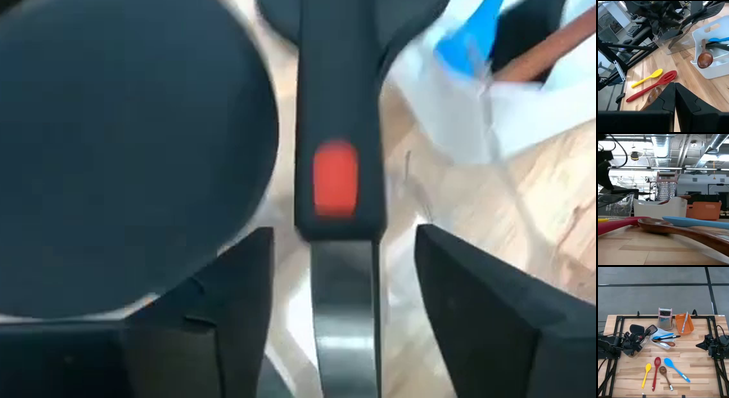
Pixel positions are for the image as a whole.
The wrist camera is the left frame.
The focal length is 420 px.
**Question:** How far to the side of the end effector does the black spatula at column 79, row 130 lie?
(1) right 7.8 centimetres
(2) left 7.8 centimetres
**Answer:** 2

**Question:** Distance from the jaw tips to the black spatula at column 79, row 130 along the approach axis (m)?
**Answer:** 0.021 metres

